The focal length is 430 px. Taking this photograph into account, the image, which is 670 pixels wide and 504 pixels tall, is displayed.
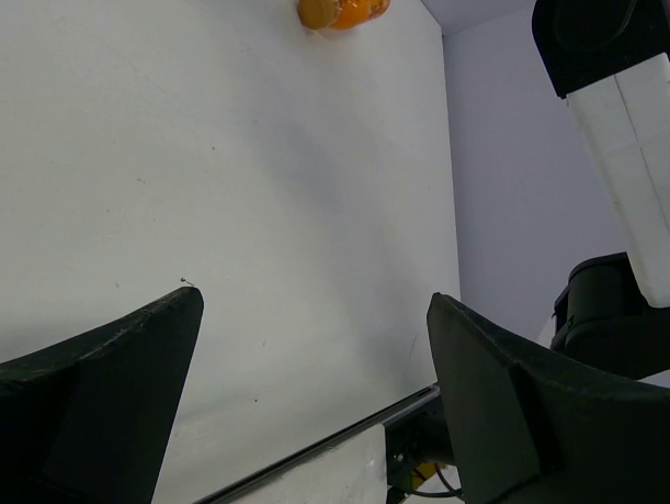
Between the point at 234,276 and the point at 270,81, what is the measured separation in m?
0.204

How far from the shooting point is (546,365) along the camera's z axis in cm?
8.4

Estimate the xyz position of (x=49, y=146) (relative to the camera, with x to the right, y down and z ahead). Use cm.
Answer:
(-17.5, -6.5, 26.0)

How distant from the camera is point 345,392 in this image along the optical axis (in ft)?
1.628

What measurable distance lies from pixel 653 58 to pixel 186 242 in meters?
0.318

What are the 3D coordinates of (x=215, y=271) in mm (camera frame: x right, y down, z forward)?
(-99, 16, 356)

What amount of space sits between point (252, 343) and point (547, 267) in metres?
0.631

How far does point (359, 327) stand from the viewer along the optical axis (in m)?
0.531

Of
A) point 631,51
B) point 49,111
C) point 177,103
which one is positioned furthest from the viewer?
point 177,103

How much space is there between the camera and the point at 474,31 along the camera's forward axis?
90.5cm

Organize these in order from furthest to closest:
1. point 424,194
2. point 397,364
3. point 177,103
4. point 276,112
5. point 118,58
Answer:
1. point 424,194
2. point 397,364
3. point 276,112
4. point 177,103
5. point 118,58

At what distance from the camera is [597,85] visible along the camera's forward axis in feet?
0.797

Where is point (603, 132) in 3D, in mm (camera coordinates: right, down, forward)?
(162, -72, 259)

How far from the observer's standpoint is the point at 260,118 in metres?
0.418

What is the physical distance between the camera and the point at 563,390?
0.066 meters

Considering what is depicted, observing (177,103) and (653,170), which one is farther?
(177,103)

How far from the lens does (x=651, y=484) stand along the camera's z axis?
52 mm

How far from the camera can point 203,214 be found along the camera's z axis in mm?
351

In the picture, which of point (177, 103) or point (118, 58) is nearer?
point (118, 58)

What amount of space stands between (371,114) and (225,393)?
1.395ft

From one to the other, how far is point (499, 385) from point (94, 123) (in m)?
0.298

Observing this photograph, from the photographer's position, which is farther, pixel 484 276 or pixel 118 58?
pixel 484 276

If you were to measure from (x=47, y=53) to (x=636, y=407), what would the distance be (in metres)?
0.334
